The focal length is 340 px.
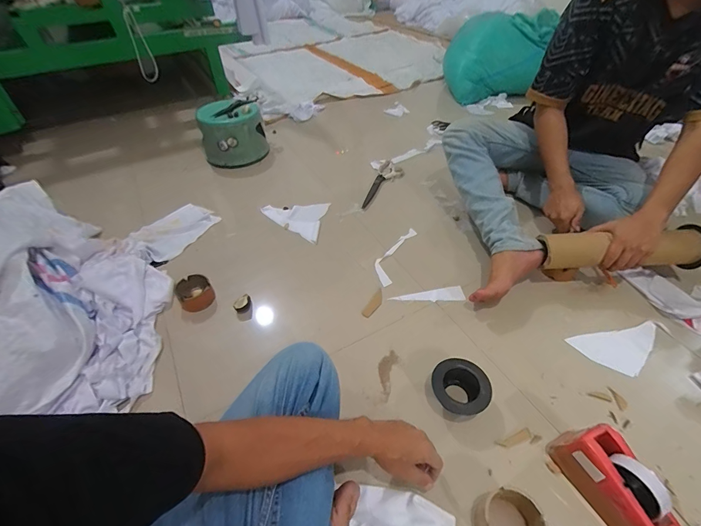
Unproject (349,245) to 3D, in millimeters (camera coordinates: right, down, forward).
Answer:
(-4, -52, 1023)

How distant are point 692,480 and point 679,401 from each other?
5.80 inches

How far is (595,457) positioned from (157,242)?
1.16 metres

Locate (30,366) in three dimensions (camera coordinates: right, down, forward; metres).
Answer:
(-0.610, 0.196, 0.649)

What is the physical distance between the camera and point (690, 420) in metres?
0.63

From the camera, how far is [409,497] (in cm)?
55.7

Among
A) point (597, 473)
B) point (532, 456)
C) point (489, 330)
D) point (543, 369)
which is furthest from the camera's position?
point (489, 330)

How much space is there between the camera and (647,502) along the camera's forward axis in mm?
488

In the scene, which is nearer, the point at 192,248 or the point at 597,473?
the point at 597,473

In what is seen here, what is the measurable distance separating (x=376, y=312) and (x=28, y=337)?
2.321ft

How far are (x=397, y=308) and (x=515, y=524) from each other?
45.0cm

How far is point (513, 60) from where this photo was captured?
5.795ft

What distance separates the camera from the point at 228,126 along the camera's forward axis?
1.24m

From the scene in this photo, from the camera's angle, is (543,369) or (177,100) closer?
(543,369)

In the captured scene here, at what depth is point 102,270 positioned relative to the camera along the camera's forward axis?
840 mm

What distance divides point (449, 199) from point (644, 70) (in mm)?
572

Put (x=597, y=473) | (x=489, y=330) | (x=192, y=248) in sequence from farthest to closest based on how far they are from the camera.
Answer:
(x=192, y=248)
(x=489, y=330)
(x=597, y=473)

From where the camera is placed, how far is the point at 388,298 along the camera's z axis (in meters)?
0.86

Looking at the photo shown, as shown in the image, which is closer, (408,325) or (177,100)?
(408,325)

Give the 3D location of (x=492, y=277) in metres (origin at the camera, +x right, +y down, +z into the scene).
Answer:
(0.331, 0.035, 0.796)

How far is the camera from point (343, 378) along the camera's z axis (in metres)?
0.71

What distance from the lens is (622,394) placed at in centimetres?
67.2

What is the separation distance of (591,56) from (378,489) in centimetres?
112.0
